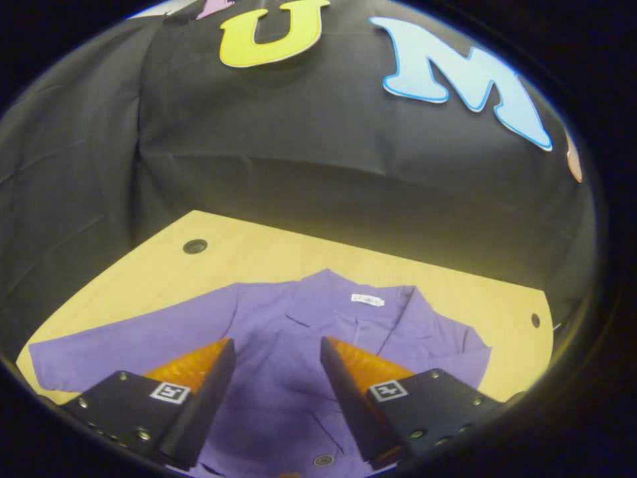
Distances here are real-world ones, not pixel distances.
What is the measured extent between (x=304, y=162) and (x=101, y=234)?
0.883 metres

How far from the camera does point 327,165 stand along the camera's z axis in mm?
398

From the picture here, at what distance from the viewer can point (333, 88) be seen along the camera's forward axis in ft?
1.019

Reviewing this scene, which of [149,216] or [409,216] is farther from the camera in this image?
[149,216]

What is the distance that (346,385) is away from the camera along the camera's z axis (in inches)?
3.40

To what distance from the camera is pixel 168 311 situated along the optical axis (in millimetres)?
250

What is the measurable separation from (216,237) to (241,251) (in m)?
0.095

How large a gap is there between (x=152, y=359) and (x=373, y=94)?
1.916 ft

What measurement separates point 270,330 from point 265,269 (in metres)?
0.145

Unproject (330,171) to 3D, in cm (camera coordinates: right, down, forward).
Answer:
(2.8, -15.0, 40.2)

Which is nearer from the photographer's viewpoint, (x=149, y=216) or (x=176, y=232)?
(x=176, y=232)

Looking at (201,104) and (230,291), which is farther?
(201,104)

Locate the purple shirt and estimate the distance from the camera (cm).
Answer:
(279, 345), 23.8 cm

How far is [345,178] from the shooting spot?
40.0 cm

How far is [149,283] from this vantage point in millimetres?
294

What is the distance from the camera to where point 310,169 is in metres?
0.413

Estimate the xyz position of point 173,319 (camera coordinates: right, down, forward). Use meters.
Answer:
(-0.207, 0.136, 0.238)

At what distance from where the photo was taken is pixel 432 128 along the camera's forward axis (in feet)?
0.951

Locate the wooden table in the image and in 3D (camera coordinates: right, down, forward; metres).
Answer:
(266,255), at (-0.103, 0.038, 0.412)
